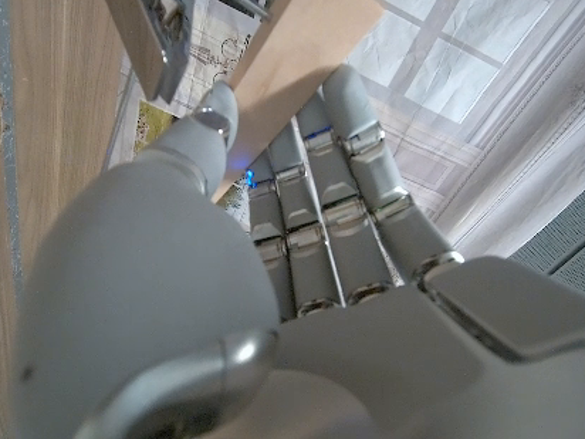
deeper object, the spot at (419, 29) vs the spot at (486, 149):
the spot at (486, 149)
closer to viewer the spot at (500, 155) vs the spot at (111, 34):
the spot at (111, 34)
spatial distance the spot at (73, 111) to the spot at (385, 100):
50 centimeters
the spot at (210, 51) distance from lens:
54 centimeters
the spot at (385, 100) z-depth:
56 centimeters
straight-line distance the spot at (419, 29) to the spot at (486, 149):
23 centimeters
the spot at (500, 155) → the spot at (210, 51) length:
53 centimeters
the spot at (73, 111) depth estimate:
45 centimeters
